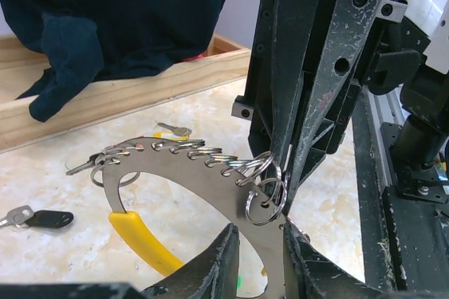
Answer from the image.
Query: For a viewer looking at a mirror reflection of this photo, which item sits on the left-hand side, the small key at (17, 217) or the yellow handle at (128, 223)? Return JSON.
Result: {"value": "the yellow handle"}
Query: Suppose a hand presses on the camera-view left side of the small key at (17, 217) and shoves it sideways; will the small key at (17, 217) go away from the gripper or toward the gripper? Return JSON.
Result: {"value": "toward the gripper"}
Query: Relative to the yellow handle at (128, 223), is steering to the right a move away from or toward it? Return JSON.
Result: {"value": "away from"}
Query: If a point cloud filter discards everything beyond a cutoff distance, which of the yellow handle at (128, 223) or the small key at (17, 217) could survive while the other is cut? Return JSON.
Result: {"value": "the yellow handle"}
